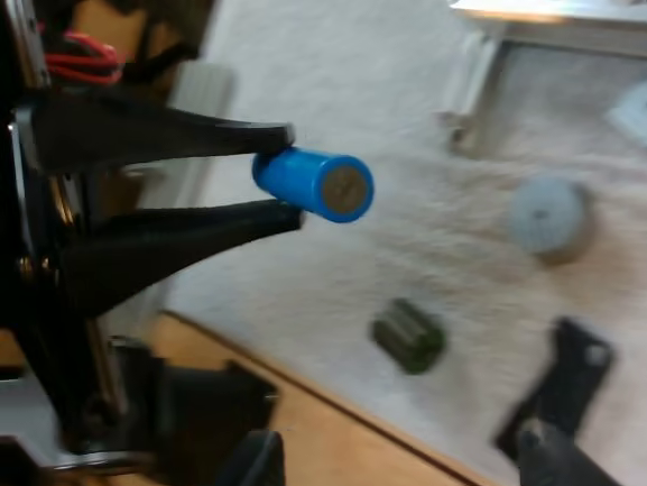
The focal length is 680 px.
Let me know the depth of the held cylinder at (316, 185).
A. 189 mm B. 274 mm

A

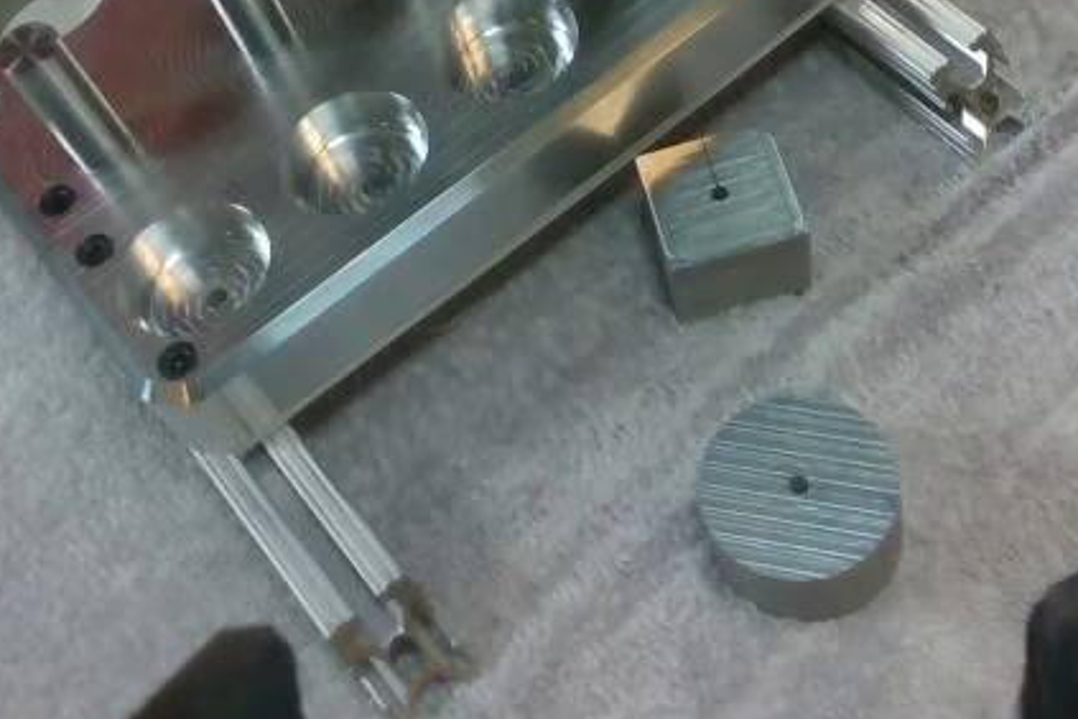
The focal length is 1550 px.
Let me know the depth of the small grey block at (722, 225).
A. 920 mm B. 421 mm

B

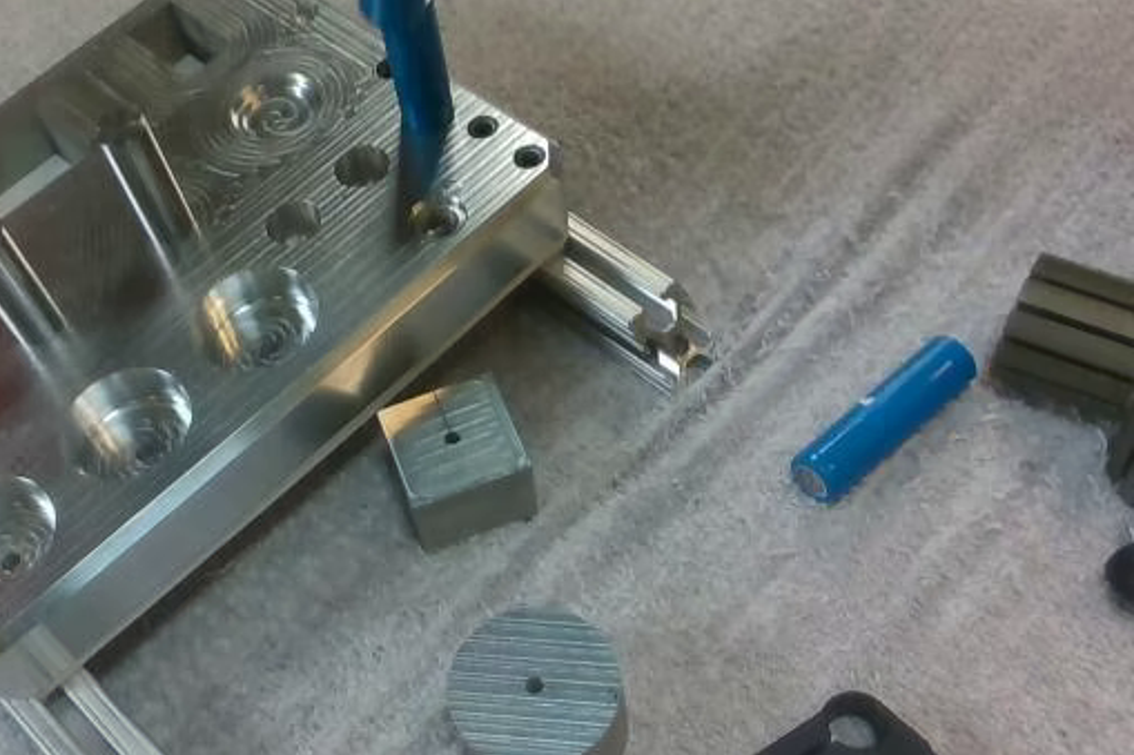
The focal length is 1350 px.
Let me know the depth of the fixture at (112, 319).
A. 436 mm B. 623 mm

A

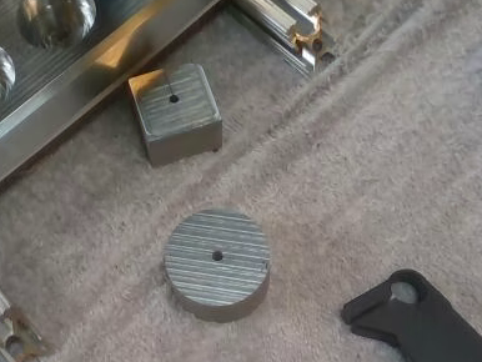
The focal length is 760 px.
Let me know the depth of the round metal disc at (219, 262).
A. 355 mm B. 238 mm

A

